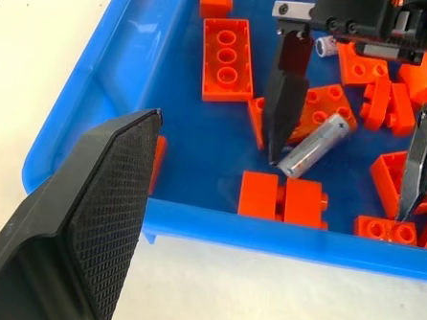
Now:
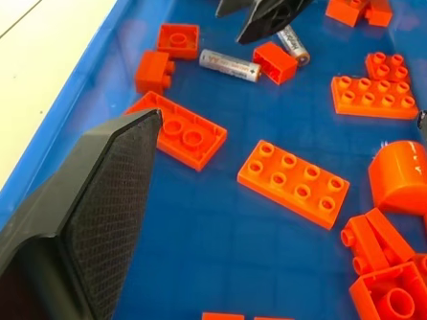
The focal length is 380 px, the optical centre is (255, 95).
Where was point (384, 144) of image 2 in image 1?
hidden
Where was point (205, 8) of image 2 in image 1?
out of view
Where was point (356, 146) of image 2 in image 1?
hidden
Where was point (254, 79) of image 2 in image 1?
out of view
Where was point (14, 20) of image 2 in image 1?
out of view
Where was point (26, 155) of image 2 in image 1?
[98, 29]
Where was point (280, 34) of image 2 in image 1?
out of view
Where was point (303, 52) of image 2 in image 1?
out of view
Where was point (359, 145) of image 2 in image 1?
hidden
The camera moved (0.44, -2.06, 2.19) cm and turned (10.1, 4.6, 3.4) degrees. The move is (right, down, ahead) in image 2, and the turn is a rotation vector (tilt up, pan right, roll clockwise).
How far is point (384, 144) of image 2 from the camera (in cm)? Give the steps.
In image 1: hidden, so can't triangulate
Depth by eye ~ 25.4 cm
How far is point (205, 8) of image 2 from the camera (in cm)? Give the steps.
In image 1: out of view, so can't triangulate
Depth by eye ~ 33.4 cm
